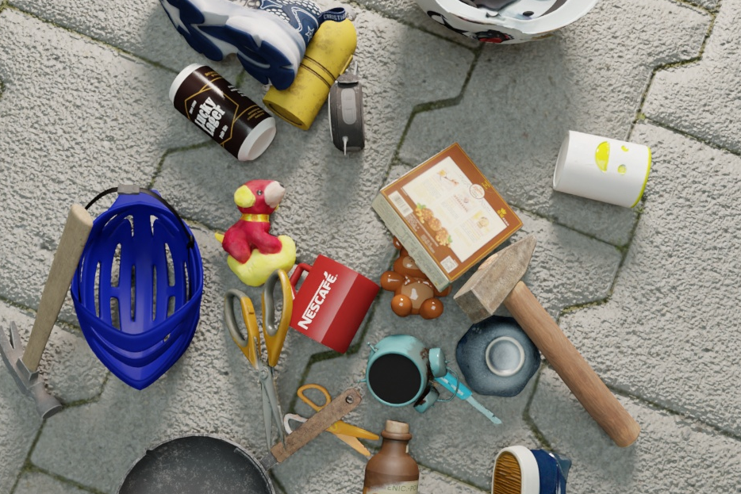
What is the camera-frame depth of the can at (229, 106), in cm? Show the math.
Edge pixels: (176, 76), (267, 148)
Actual size parallel to the image plane: about 15.0 cm
Apparent size = sqrt((267 - 176)^2 + (148 - 76)^2) = 116 px
Focal length: about 730 px
Distance = focal length * actual size / apparent size = 730 * 15.0 / 116 = 94.4 cm
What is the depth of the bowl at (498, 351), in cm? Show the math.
Edge pixels: (455, 356), (540, 356)
Actual size parallel to the image plane: about 10.9 cm
Apparent size = 540 - 455 = 85 px
Distance = focal length * actual size / apparent size = 730 * 10.9 / 85 = 93.6 cm
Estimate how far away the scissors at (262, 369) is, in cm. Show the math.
Edge pixels: (272, 272), (271, 446)
Actual size parallel to the image plane: about 21.6 cm
Apparent size = sqrt((272 - 271)^2 + (446 - 272)^2) = 174 px
Distance = focal length * actual size / apparent size = 730 * 21.6 / 174 = 90.6 cm
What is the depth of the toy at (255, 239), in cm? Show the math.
Edge pixels: (255, 179), (255, 286)
Actual size parallel to the image plane: about 13.8 cm
Apparent size = 286 - 179 = 107 px
Distance = focal length * actual size / apparent size = 730 * 13.8 / 107 = 94.1 cm
